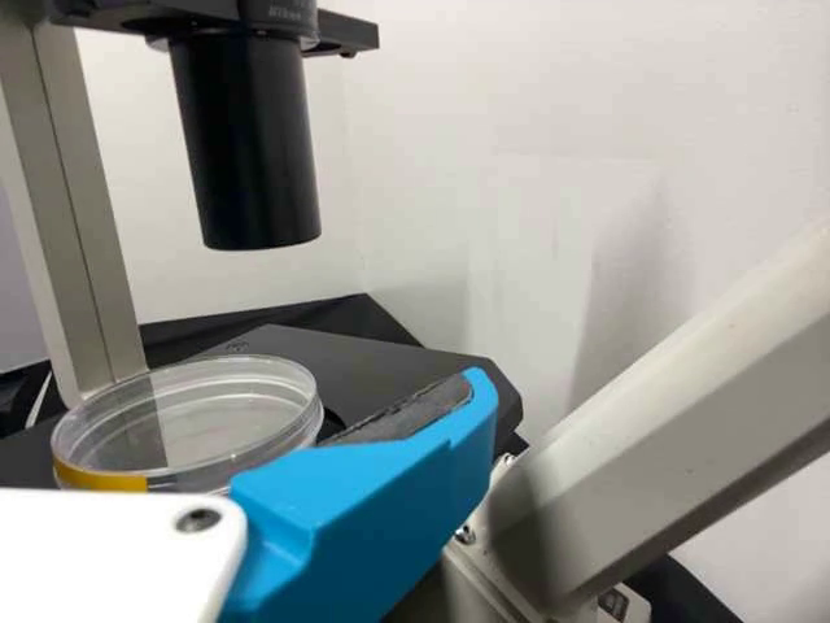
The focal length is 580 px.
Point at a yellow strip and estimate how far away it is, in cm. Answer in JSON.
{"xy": [73, 476], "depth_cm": 19.1}
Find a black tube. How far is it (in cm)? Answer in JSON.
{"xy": [240, 81], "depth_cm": 20.2}
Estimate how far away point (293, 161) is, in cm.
21.9
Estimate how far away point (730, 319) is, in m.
0.14
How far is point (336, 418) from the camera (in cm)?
25.7
